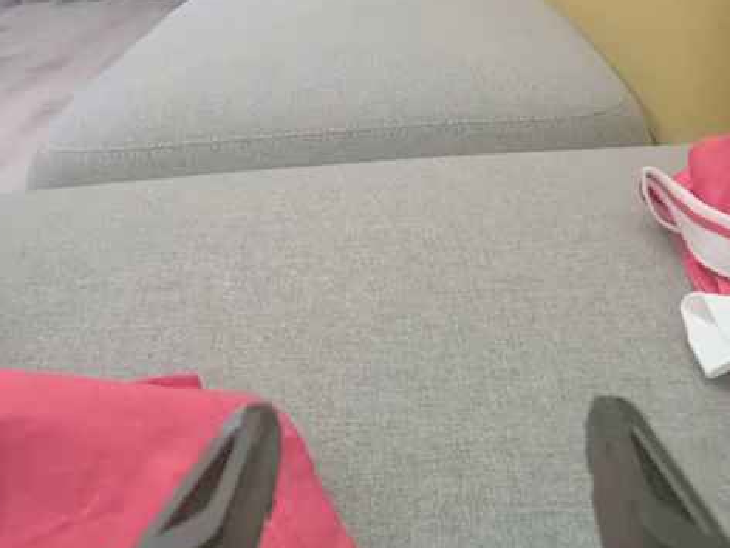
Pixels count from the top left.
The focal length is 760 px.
the depth at the spot at pixel (x=143, y=506) (centimetres)? The spot at pixel (x=143, y=506) lies at roughly 17.8 cm from the camera.
Depth of the spot at pixel (x=565, y=31) from the viewer (centimetres)? In this image, the depth of the spot at pixel (x=565, y=31) is roughly 83.4 cm.
how far away is the spot at pixel (x=345, y=392) from the camera in this shot
Use centimetres. The depth of the spot at pixel (x=345, y=392) is 24.6 cm.
Who's closer to the camera, the spot at pixel (x=698, y=414) or the spot at pixel (x=229, y=277)? Between the spot at pixel (x=698, y=414) and the spot at pixel (x=229, y=277), the one more in the foreground is the spot at pixel (x=698, y=414).
Give me the depth of the spot at pixel (x=636, y=228). Use centimetres. From the look of it, the spot at pixel (x=636, y=228) is 33.5 cm from the camera.
How far does the camera sit from the spot at pixel (x=726, y=486) (centimetres)? From where the picture was taken, the spot at pixel (x=726, y=486) is about 19.9 cm away.
